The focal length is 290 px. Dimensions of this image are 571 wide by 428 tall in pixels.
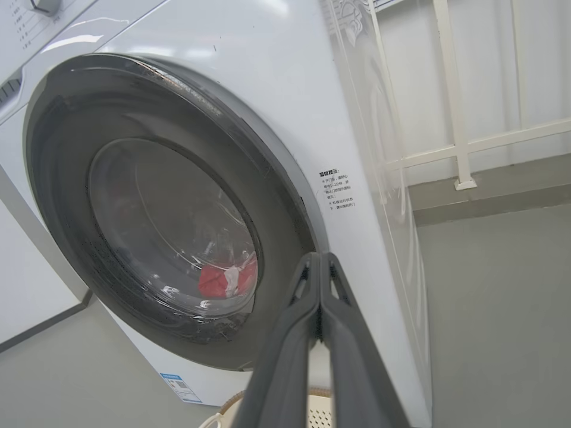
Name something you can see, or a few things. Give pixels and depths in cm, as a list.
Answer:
- control panel [19, 35]: 39.9 cm

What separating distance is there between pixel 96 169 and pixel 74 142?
59 mm

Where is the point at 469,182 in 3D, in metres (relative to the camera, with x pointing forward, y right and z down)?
(1.130, 0.740, -0.131)

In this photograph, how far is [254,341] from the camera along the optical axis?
17.56 inches

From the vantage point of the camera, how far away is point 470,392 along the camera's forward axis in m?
0.506

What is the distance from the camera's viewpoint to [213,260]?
57.0 cm

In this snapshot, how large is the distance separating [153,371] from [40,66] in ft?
2.934

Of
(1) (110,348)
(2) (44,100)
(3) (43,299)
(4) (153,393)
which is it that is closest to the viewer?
(2) (44,100)

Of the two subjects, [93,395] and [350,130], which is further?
[93,395]

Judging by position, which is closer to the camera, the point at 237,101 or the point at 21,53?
the point at 237,101

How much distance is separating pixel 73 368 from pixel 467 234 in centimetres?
158.4

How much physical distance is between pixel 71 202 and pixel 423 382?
62.8 cm

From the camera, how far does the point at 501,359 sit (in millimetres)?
537

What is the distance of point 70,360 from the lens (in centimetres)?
121.6

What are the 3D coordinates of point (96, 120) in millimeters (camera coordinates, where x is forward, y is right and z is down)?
(369, -224, -110)

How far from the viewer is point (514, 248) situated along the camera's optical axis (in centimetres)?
82.2

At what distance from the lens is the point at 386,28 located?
111.6 centimetres

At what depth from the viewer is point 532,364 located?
50.2 centimetres
